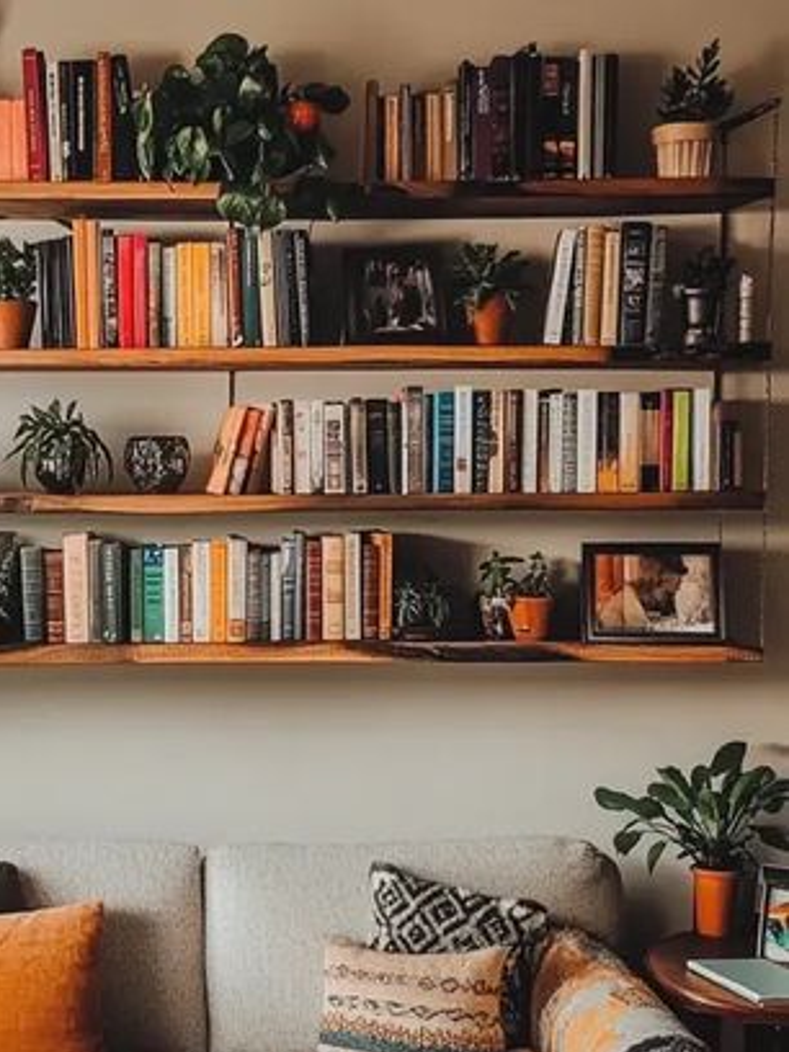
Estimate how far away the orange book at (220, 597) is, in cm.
370.1
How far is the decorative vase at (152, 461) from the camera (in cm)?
371.1
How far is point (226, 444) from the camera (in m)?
3.69
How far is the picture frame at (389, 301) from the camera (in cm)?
370.9
